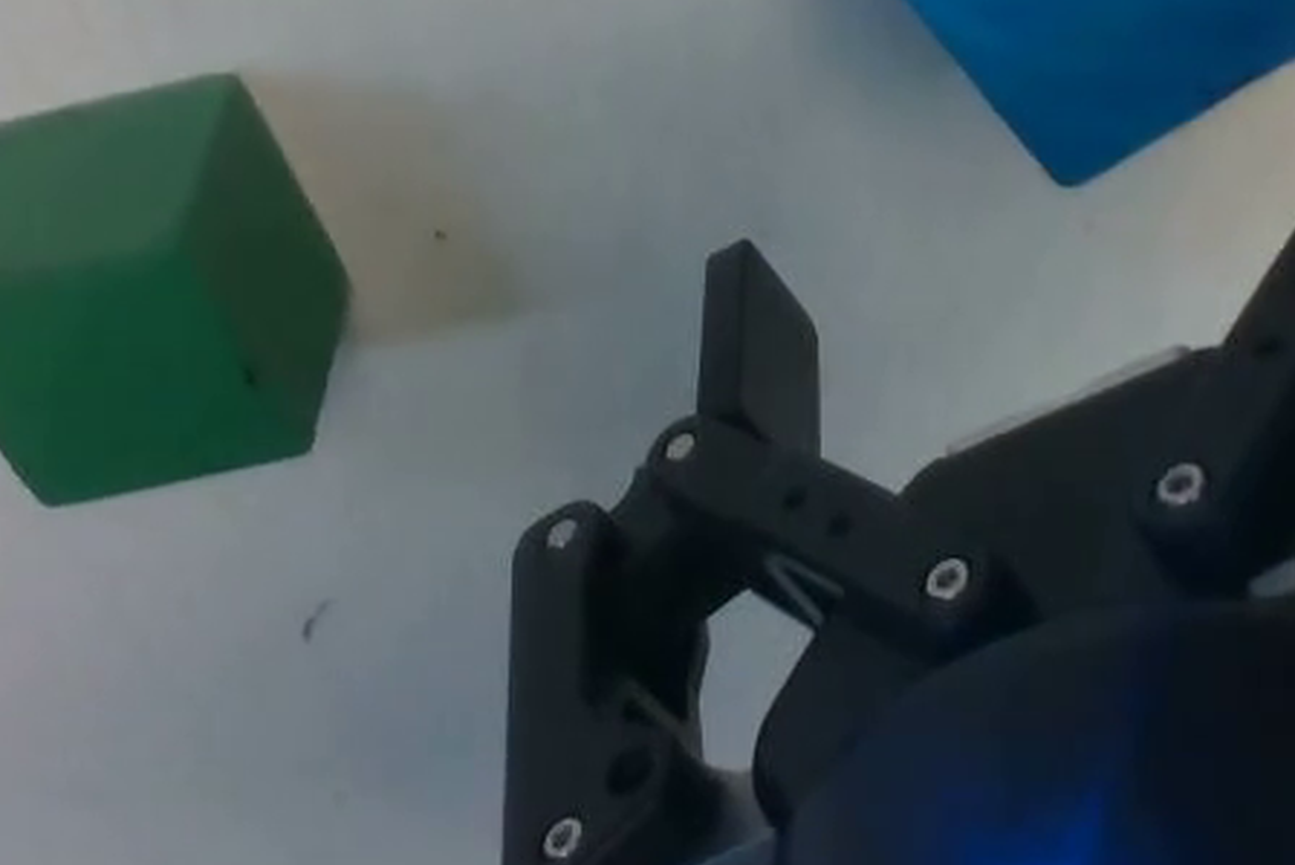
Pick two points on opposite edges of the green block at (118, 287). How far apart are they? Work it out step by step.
True size ≈ 6.6 cm
Opposite edges: (79, 108), (161, 481)
Size in the image = √((161 − 79)² + (481 − 108)²) = 382 px
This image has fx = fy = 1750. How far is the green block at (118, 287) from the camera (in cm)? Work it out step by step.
Depth = focal length × true size / size in the image = 1750 × 6.6 / 382 = 30.2 cm
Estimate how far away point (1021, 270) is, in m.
0.34
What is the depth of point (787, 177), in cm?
32.7
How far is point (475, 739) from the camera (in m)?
0.44
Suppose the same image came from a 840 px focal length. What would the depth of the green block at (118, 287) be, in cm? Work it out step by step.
Depth = focal length × true size / size in the image = 840 × 6.6 / 382 = 14.5 cm
